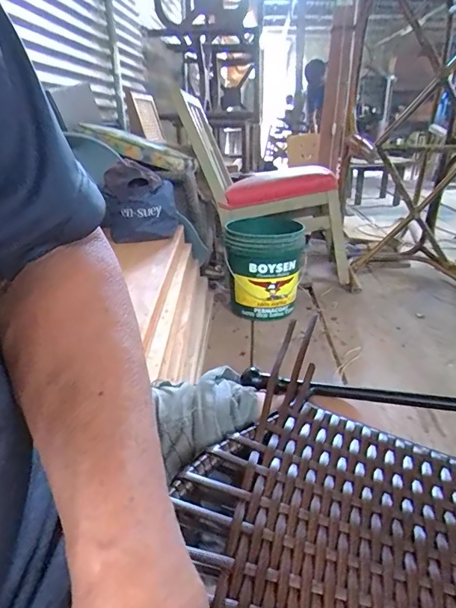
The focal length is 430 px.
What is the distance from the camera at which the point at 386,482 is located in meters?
0.331

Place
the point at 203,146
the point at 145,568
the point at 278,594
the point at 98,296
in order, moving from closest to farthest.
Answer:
the point at 145,568 → the point at 98,296 → the point at 278,594 → the point at 203,146

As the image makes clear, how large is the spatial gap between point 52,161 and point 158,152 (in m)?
1.538

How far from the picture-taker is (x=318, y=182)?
191.1 centimetres

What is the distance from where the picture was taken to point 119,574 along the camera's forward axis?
161mm

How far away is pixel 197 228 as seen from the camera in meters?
1.663

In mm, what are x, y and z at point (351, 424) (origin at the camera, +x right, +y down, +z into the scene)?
(112, 109, 390)

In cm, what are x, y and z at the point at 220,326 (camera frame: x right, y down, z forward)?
(-2.6, 8.4, 159.2)

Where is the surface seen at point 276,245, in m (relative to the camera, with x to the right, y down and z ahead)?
(0.165, -0.201, 1.475)

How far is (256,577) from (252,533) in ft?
0.090

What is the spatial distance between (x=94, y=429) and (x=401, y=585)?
0.218 metres

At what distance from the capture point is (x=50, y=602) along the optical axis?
0.240 metres

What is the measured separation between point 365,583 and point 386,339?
50.31 inches

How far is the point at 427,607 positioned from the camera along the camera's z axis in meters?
0.256

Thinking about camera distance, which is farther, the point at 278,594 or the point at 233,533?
the point at 233,533

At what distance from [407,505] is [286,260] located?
1243 millimetres

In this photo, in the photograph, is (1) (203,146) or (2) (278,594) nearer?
(2) (278,594)

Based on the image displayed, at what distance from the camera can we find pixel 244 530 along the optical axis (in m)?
0.294

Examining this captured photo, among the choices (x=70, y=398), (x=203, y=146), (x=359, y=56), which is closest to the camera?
(x=70, y=398)

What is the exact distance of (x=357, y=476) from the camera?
335 millimetres

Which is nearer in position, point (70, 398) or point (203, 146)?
point (70, 398)

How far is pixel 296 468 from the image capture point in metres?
0.340

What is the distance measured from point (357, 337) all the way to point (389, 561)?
1.312 metres
